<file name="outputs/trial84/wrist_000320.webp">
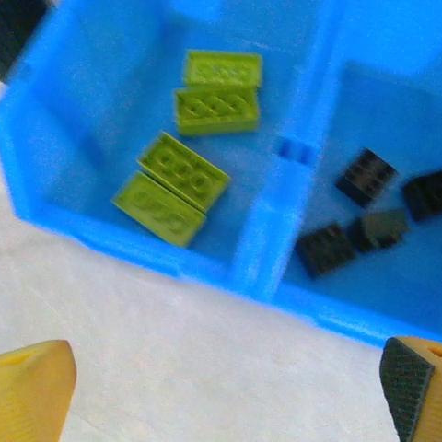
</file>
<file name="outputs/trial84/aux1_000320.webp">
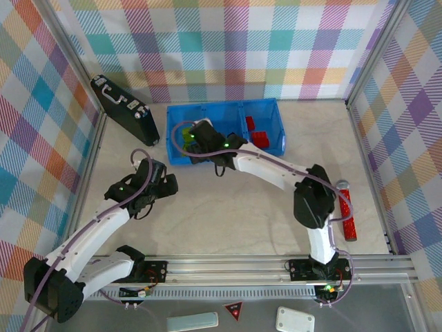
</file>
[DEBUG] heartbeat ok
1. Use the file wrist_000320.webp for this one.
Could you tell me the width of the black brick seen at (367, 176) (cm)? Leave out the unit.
3.7
